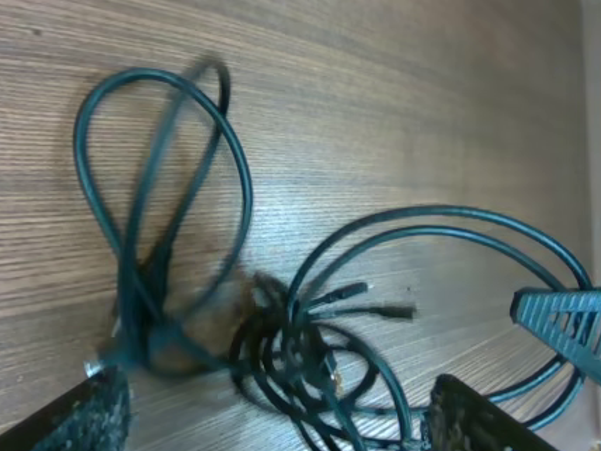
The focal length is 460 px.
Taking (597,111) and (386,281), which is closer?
(386,281)

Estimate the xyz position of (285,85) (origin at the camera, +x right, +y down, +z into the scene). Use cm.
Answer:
(-1.0, -9.3, 30.4)

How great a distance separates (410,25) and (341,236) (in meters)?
0.214

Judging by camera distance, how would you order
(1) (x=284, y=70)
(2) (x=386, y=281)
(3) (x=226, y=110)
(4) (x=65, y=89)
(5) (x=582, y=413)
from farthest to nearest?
(5) (x=582, y=413) > (2) (x=386, y=281) > (1) (x=284, y=70) > (3) (x=226, y=110) > (4) (x=65, y=89)

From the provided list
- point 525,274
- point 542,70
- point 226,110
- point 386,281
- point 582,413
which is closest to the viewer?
point 226,110

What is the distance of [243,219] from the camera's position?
10.88 inches

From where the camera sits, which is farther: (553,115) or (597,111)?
(597,111)

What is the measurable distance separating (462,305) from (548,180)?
30.0 centimetres

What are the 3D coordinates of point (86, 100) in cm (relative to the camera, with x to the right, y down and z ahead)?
(-10.2, -5.9, 21.2)

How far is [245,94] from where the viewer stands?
0.918ft

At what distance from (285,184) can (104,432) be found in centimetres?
23.2

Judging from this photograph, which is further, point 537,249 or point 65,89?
point 537,249

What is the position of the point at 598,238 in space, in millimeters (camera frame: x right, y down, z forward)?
(516, 22, 799)

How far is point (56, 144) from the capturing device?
0.667 ft

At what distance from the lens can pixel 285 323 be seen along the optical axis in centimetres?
27.5

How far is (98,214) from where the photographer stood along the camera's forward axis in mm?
214

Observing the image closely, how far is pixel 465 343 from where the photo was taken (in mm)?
470

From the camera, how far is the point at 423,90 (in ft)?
1.396

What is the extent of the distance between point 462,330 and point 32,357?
0.397 m

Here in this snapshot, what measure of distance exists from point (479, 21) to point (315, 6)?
27.5 centimetres

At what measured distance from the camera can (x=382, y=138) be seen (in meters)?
0.379

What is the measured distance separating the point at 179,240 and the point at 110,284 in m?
0.043

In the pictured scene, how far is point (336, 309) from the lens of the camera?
330 mm
